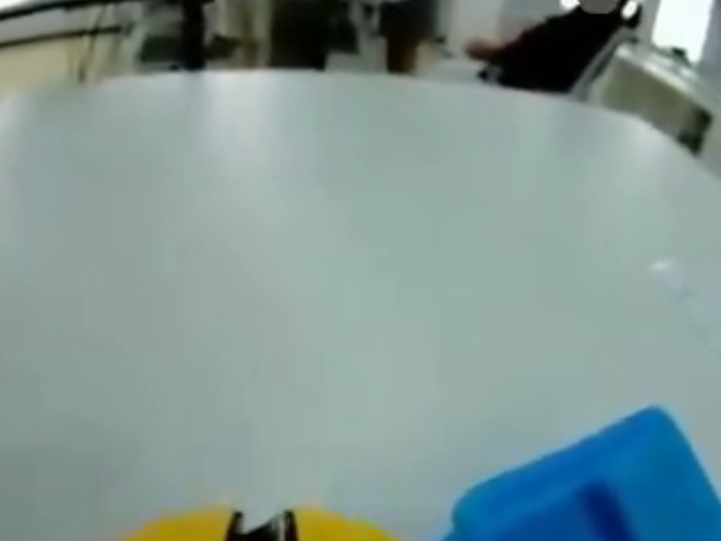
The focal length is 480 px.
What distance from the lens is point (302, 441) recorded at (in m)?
0.200

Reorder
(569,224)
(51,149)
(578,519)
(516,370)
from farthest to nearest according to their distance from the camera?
(569,224), (51,149), (516,370), (578,519)

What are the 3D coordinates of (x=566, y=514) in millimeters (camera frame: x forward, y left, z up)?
(190, -101, -110)

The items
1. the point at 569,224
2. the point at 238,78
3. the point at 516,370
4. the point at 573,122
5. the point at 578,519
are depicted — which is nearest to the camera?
the point at 578,519

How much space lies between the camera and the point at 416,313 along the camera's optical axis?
0.281m

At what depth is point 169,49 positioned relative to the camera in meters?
1.765

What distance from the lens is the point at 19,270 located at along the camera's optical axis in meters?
0.237

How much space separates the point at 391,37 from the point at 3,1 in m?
2.188

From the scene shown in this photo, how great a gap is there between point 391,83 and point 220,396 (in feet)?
1.766

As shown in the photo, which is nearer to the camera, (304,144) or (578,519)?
(578,519)

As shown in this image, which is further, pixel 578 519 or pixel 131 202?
pixel 131 202

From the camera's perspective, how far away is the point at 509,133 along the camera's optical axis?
1.871 ft

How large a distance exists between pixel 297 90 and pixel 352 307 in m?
0.367

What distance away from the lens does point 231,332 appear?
0.787ft

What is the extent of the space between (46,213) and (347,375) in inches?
9.23

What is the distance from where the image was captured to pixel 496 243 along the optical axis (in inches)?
14.13

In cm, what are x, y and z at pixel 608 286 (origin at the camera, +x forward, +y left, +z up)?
(34.9, -19.9, -1.2)

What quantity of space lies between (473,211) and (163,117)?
1.006 ft

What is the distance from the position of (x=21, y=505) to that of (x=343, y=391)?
0.507 feet

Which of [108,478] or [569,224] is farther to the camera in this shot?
[569,224]

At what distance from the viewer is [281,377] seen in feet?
0.740

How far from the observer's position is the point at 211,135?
16.24 inches

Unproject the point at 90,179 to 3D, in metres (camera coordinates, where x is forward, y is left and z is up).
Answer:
(0.324, 0.205, 0.072)
